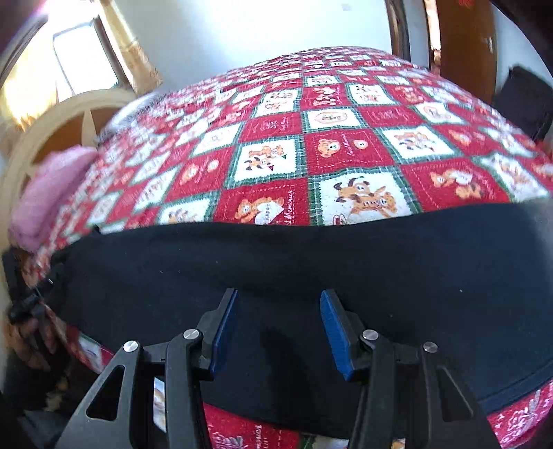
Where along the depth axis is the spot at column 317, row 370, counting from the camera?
Around 105mm
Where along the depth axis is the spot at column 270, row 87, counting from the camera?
Around 450mm
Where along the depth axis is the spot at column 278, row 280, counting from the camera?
Around 141mm
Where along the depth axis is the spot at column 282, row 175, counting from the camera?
Around 221mm
